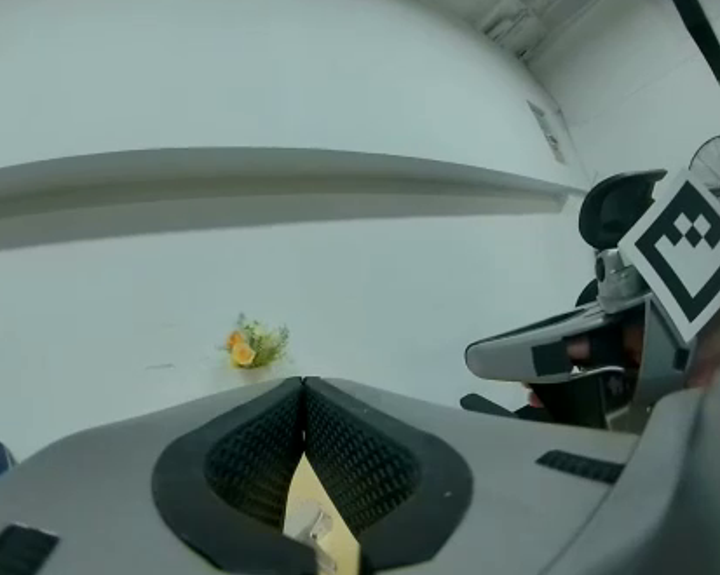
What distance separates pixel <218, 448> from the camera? around 0.06 m
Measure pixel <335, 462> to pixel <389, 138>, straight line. around 0.97 m
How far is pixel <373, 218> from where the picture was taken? around 0.99 m
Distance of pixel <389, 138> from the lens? around 0.85 m
